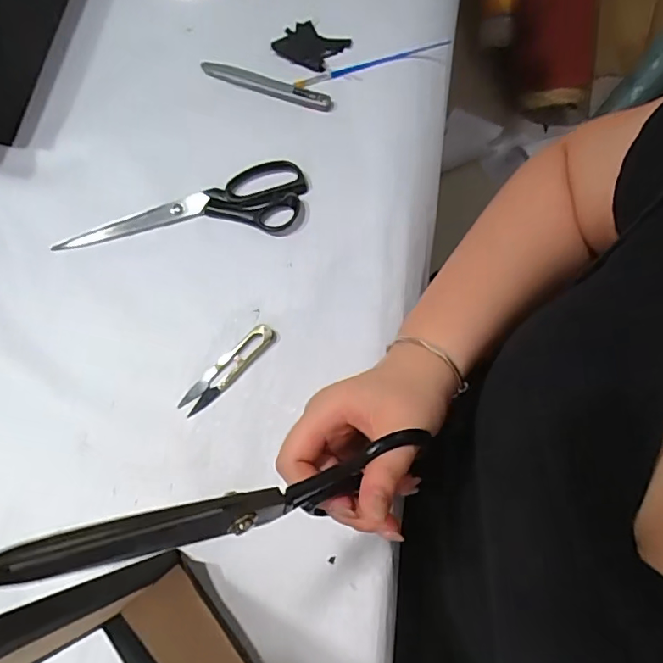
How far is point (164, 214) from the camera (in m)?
0.486
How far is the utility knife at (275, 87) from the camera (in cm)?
52.8
